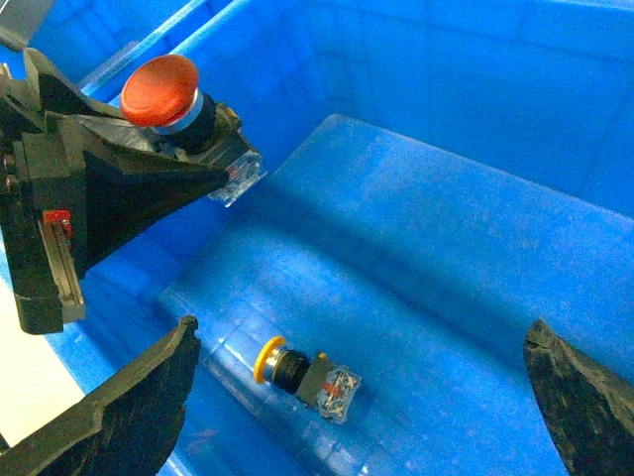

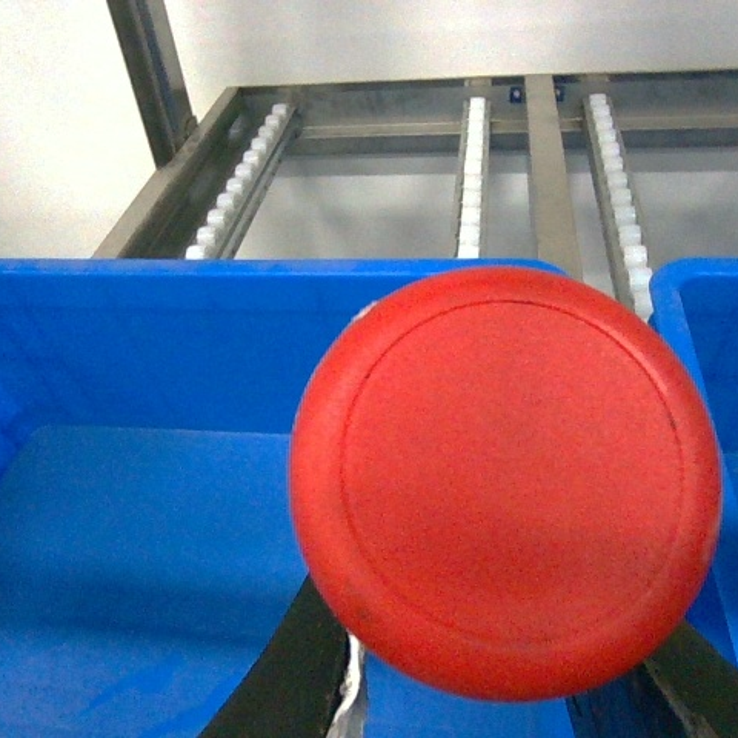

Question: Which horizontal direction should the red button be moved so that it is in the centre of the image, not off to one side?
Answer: Left

